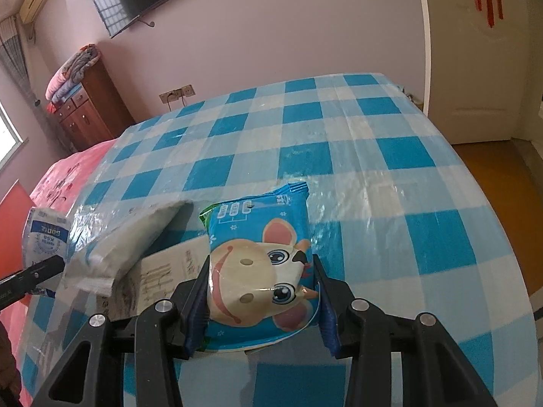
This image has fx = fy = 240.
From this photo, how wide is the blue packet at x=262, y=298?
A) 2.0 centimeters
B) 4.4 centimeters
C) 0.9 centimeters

B

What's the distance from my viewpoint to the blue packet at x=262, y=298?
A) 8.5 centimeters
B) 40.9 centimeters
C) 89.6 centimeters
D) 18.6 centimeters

A

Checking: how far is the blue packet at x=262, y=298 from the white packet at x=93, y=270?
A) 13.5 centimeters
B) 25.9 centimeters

A

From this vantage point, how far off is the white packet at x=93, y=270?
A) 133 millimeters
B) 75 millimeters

A

